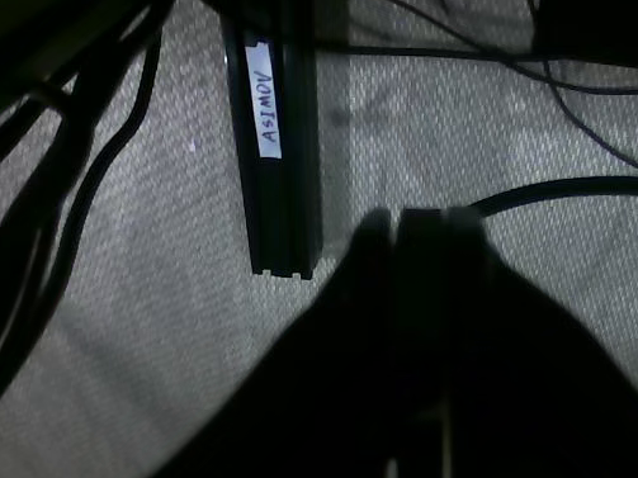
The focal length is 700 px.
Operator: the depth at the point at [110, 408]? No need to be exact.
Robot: approx. 76 cm
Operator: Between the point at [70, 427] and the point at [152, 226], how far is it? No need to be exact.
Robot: approx. 30 cm
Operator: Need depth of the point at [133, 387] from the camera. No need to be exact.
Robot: approx. 73 cm
